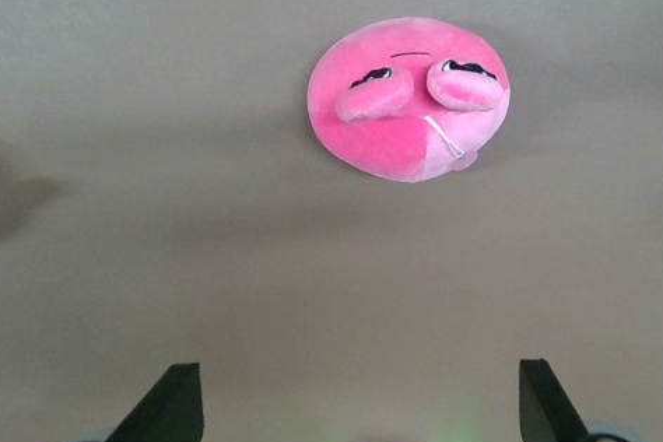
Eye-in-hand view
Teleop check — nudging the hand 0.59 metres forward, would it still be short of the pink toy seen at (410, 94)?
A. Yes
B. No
B
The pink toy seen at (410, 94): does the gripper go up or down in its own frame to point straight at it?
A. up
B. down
A
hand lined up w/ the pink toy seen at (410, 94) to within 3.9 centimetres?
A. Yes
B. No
B
